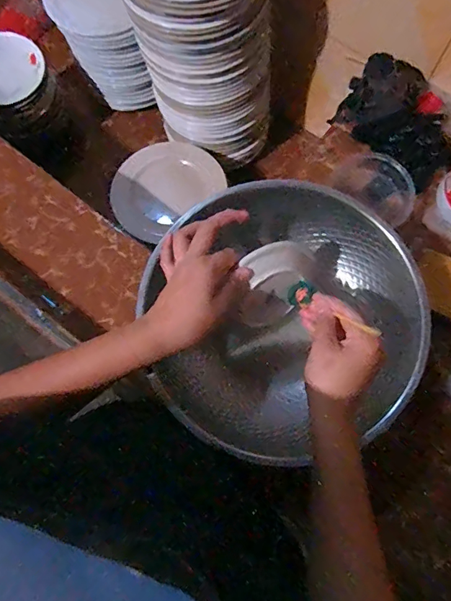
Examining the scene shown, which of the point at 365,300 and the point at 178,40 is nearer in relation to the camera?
the point at 365,300

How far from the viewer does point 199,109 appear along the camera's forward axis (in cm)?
76.0

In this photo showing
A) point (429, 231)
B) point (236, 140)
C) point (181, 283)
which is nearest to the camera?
point (181, 283)

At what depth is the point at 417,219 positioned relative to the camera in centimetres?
60.3

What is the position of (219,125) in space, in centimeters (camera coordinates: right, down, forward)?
(-1.0, -31.1, 79.5)

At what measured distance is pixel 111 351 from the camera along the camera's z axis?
0.418m

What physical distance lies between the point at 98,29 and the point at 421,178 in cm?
62.3

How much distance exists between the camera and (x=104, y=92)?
2.974ft

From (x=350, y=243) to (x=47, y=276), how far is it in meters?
0.399

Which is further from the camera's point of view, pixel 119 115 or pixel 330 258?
pixel 119 115

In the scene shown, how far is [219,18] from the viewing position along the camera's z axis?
57.4 cm

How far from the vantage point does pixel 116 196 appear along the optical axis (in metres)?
0.816

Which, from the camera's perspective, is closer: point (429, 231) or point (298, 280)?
point (298, 280)

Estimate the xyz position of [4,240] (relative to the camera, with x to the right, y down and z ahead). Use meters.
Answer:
(-0.300, -0.081, 0.609)

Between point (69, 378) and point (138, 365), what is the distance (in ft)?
0.207

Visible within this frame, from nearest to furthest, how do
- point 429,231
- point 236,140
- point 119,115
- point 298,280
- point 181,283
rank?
point 181,283, point 298,280, point 429,231, point 236,140, point 119,115

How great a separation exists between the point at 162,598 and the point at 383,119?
62.2 centimetres

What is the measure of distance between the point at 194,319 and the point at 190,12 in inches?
15.61

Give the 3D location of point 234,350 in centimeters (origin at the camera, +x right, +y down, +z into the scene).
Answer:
(1.1, 6.4, 56.5)

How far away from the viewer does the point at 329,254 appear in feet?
1.847

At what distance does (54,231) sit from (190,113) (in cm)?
32.7

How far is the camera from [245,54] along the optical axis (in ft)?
2.130

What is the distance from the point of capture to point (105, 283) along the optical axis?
0.593 m
